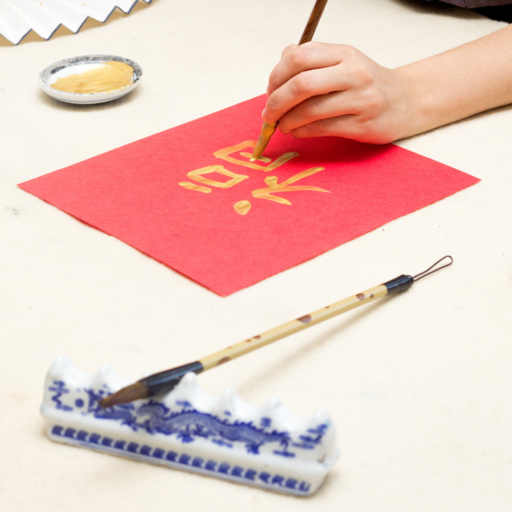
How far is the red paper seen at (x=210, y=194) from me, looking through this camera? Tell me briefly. Roughly 0.624m.
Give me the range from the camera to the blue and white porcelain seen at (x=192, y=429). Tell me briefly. Somewhere near 0.414m.
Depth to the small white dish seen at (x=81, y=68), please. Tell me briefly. Around 0.833m.
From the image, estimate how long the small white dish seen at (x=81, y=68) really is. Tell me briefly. Best guess, 0.100m.
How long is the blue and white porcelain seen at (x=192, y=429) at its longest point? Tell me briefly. Maybe 0.145m.
